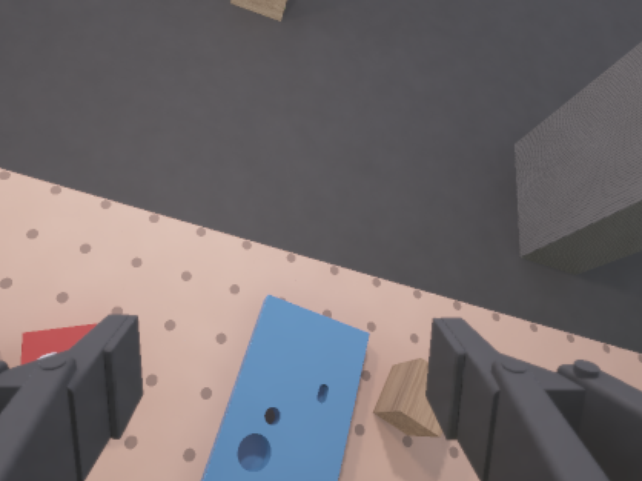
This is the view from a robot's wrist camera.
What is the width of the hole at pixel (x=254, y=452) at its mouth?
1 in
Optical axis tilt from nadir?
28°
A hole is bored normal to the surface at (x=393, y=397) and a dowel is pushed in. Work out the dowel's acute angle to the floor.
0°
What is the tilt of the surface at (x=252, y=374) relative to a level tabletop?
0°
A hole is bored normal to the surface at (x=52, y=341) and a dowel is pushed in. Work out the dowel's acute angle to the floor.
90°
